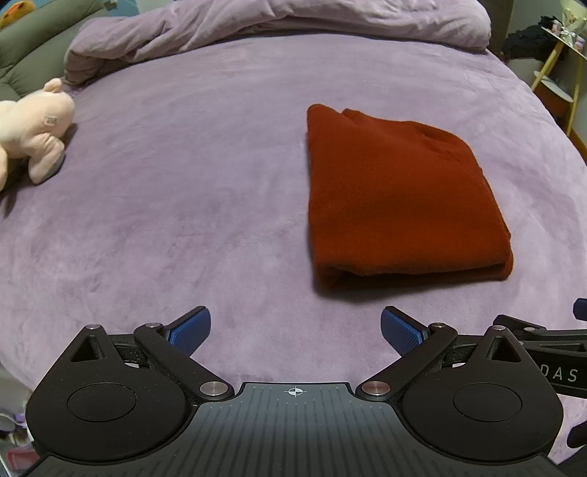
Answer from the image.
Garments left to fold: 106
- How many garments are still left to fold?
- 106 garments
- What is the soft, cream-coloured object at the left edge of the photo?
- It is a stuffed toy animal.
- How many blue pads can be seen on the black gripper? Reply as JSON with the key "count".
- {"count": 2}
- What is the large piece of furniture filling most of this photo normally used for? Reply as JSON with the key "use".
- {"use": "sleeping or resting on"}
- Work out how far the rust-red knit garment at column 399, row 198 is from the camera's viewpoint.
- 23.5 cm
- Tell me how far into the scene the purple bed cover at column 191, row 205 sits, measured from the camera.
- 32.5 cm
